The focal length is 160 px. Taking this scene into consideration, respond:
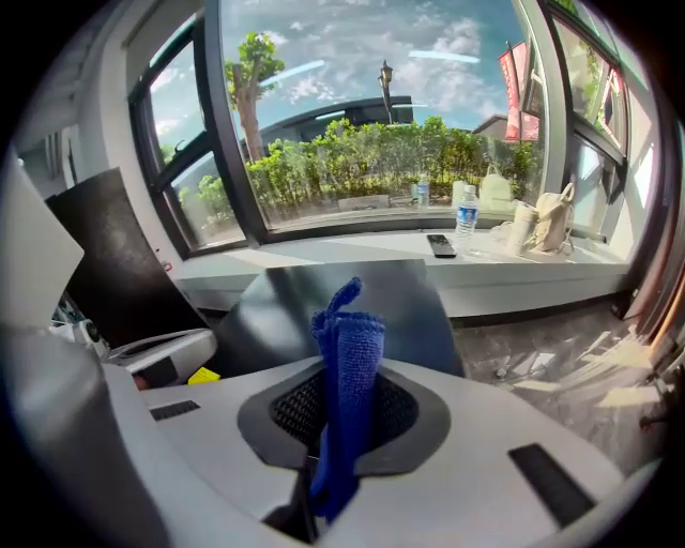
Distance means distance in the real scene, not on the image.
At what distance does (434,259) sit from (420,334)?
15.11 inches

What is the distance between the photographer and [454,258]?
0.498 metres

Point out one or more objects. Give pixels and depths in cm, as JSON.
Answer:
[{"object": "cloth", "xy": [348, 375], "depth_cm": 7.6}]

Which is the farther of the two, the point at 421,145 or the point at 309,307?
the point at 421,145

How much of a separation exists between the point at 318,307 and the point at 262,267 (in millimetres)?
506

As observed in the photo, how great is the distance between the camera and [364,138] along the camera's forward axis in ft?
1.964

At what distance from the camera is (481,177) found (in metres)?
0.602

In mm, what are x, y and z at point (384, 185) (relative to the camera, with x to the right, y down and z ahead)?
(180, -447, 720)

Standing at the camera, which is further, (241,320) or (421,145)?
(421,145)

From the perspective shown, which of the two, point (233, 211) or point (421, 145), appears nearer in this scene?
point (421, 145)

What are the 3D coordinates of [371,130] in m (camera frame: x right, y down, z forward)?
(0.106, -0.655, 0.570)

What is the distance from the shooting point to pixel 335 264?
0.388 metres

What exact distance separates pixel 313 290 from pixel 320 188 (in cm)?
65.2

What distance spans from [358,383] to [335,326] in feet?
0.106

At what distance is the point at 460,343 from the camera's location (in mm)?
632

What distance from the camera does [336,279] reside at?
1.122 feet

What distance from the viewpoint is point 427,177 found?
2.176 feet

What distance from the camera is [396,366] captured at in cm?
8.8
